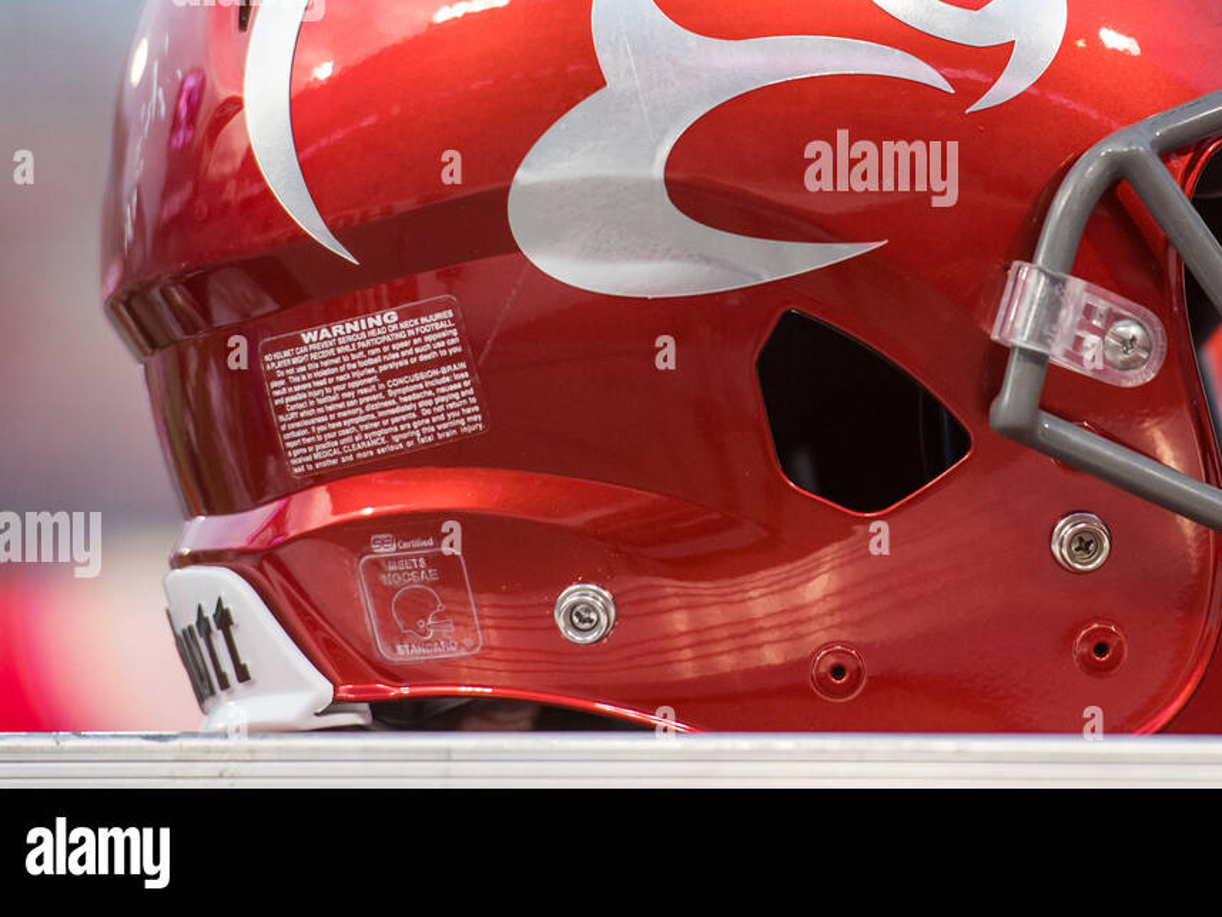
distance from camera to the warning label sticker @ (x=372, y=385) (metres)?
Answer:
0.613 m
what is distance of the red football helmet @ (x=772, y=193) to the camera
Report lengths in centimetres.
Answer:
60.1 cm
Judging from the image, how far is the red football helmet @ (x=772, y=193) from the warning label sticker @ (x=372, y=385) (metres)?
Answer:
0.101 m
